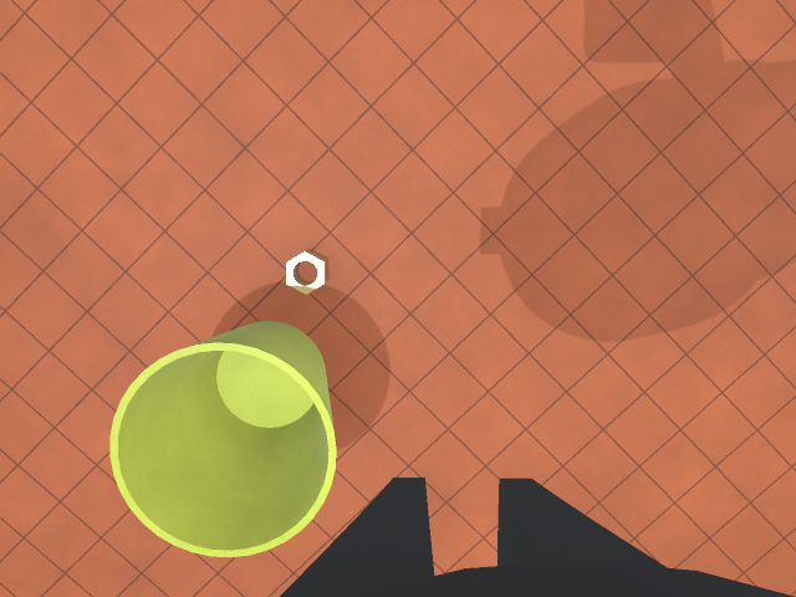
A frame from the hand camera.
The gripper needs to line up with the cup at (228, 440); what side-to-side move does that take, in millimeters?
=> Left 100 millimeters
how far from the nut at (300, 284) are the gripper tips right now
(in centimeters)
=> 24.2 centimeters
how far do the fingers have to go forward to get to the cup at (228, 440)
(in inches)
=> 8.5 inches
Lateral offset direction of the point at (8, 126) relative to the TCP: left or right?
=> Left
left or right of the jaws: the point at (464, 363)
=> Right
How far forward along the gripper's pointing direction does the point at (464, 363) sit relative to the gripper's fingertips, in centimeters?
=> 24.6 centimeters
